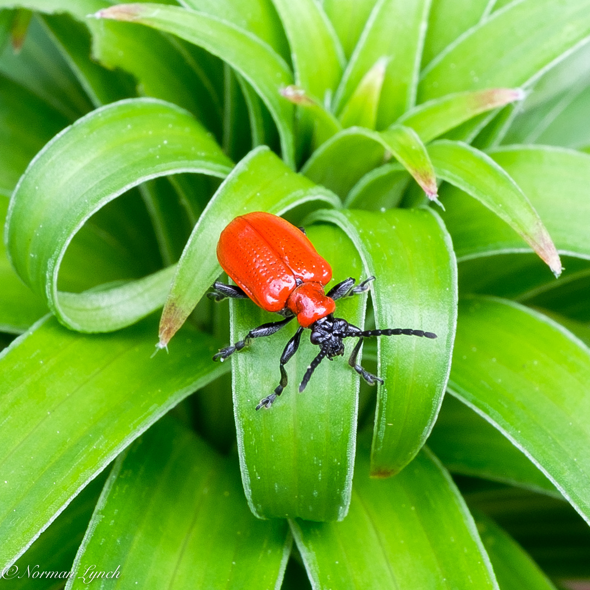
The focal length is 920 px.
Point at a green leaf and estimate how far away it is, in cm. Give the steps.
Position in the image: (298, 420)
Edges: (288, 515), (312, 227)
Size in pixels = sqrt((312 - 288)**2 + (515 - 227)**2) = 289 px
Real size ~ 1.2 cm
Depth = focal length * real size / size in pixels = 920 * 1.2 / 289 = 3.8 cm
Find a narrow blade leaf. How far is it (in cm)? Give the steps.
Position in the image: (403, 308)
Edges: (403, 209), (408, 462)
Size in pixels = sqrt((408 - 403)**2 + (462 - 209)**2) = 253 px
Real size ~ 1.0 cm
Depth = focal length * real size / size in pixels = 920 * 1.0 / 253 = 3.6 cm
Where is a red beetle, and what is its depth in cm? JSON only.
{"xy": [289, 293], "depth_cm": 4.4}
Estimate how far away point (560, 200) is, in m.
0.044
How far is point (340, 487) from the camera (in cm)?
3.8
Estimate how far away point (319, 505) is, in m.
0.039
